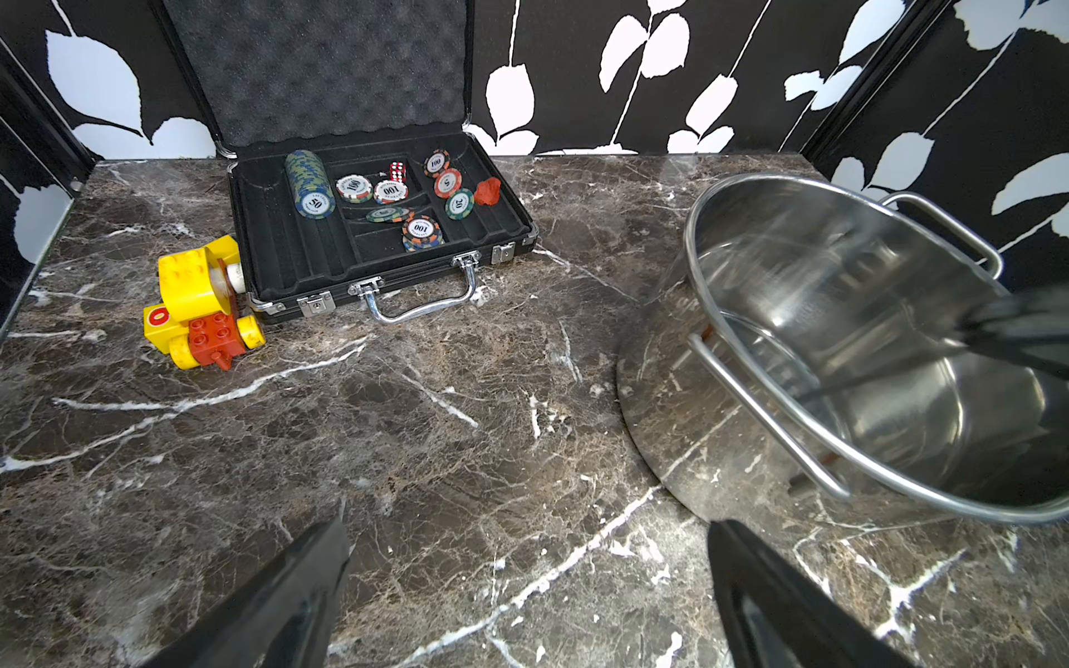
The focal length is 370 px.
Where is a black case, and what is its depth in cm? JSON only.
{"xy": [351, 73], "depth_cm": 42.0}
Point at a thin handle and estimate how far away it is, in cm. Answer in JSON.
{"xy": [814, 469], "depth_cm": 19.1}
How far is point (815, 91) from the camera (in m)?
0.68
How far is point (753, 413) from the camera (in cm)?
20.4
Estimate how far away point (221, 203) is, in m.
0.42
